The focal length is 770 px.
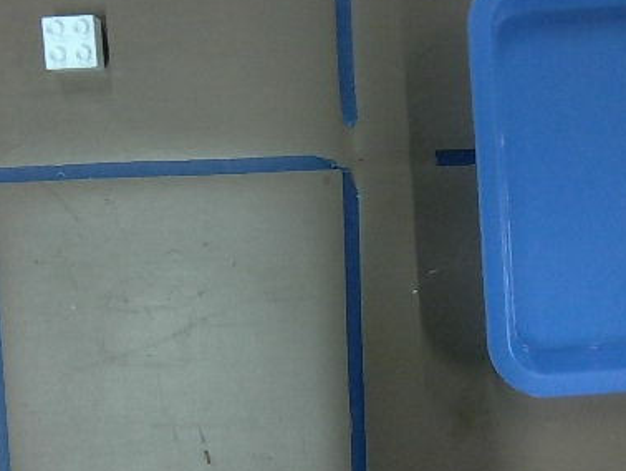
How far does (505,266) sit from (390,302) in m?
0.080

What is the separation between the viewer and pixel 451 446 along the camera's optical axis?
52.7 centimetres

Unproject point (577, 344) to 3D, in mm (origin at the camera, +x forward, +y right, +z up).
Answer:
(519, 177, -73)

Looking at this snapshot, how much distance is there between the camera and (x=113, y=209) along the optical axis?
50.5 cm

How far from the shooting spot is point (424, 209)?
0.509 m

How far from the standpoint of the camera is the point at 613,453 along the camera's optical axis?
1.737 ft

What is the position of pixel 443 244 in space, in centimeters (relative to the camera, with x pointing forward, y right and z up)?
(51.2, 8.6, -0.6)

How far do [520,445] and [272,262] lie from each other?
0.210m

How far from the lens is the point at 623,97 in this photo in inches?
19.73

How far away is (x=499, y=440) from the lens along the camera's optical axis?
1.729 feet

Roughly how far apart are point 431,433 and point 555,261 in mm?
143

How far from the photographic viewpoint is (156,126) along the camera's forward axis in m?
0.500

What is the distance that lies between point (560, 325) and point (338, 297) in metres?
0.149

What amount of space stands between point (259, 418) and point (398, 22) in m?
0.278

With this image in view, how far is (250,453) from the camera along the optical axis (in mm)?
525

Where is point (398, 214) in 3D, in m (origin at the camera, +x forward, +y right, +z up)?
(0.509, 0.056, 0.014)

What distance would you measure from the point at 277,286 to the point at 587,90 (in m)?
0.238

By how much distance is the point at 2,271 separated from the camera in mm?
508
